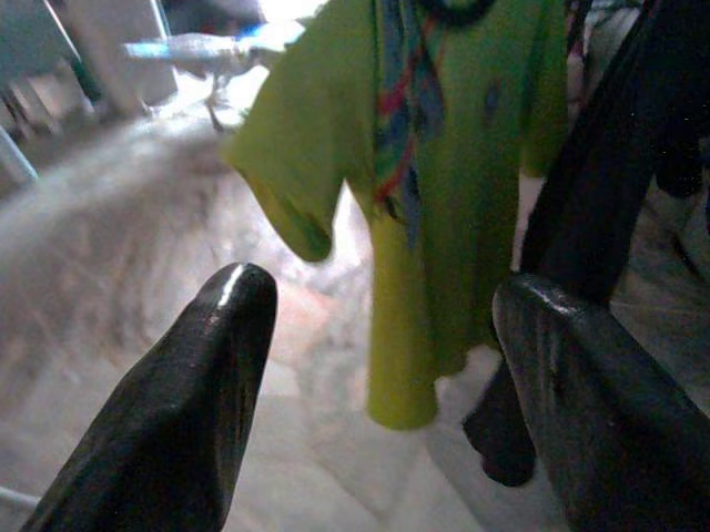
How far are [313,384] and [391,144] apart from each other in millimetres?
660

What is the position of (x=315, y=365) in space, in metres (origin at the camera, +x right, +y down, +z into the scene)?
(-0.085, 0.205, 0.921)

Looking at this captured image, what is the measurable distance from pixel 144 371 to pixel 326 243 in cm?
23.8

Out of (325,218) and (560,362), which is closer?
(560,362)

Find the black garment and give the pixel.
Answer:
[599,222]

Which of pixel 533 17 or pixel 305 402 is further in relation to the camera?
pixel 305 402

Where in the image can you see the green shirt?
[444, 166]

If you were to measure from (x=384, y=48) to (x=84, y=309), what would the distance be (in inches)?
41.32

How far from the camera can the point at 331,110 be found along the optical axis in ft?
0.96

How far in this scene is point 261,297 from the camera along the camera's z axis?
0.09m

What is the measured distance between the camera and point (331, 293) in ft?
3.43

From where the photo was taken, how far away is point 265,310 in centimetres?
9.2

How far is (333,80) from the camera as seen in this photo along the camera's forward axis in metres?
0.29

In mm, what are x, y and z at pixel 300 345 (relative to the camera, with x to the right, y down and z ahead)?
(-121, 170, 956)

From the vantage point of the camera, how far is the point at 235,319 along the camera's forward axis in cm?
7.6

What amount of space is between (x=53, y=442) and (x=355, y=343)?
23.92 inches

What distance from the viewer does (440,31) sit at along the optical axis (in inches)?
13.37

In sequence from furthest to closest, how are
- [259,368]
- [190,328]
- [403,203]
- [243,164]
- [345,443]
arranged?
1. [345,443]
2. [403,203]
3. [243,164]
4. [259,368]
5. [190,328]

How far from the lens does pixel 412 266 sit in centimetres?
40.5
